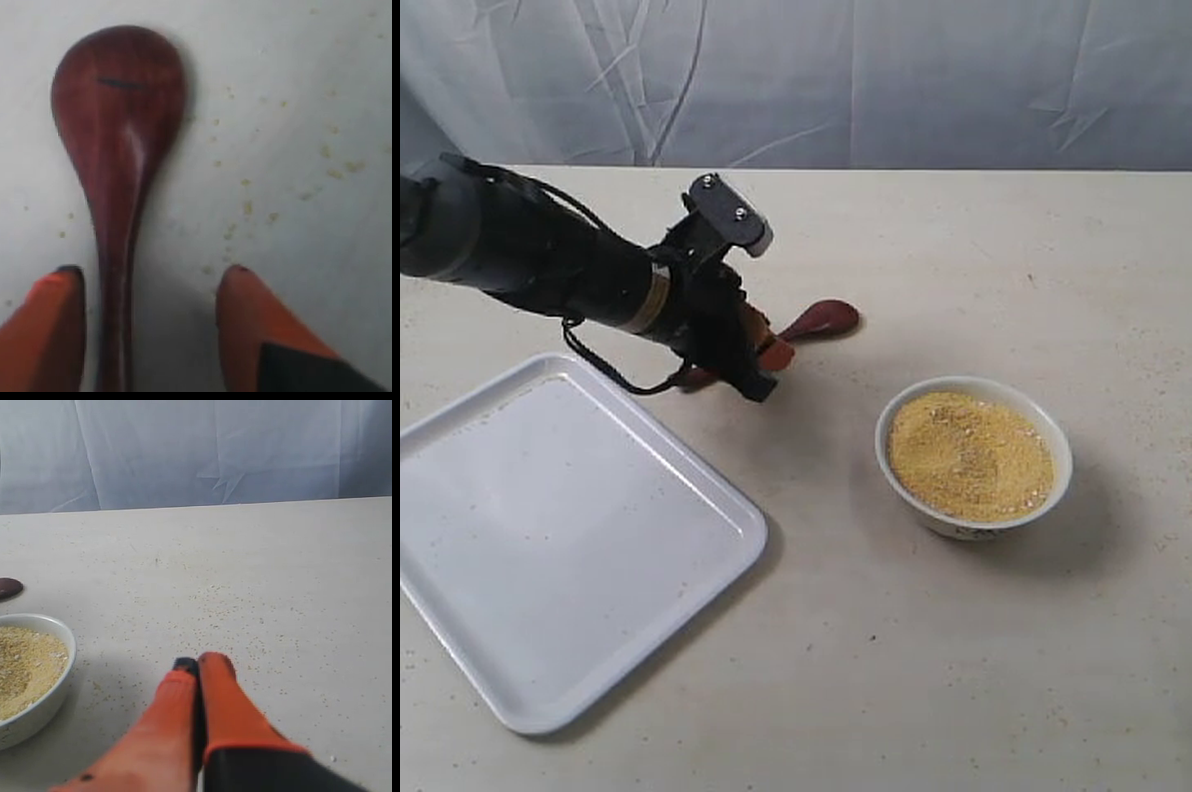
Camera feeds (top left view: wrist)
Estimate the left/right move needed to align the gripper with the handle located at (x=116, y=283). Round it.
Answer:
0.01 metres left
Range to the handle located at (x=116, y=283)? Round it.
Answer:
about 0.13 metres
